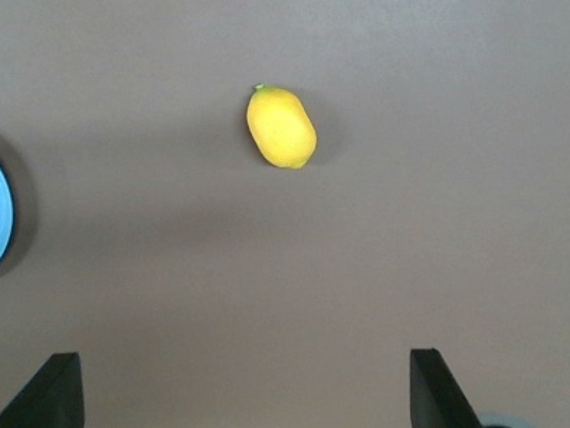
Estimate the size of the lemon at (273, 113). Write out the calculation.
True size ≈ 9.2 cm
Edges: (259, 85), (300, 166)
Size in the image = √((300 - 259)² + (166 - 85)²) = 91 px
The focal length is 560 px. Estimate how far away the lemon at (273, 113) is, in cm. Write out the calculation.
Depth = focal length · true size / size in the image = 560 · 9.2 / 91 = 56.6 cm
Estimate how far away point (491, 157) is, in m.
0.61
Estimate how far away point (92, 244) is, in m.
0.63
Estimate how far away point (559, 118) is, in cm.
60.0
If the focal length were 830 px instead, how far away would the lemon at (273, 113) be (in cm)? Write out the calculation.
Depth = focal length · true size / size in the image = 830 · 9.2 / 91 = 83.9 cm
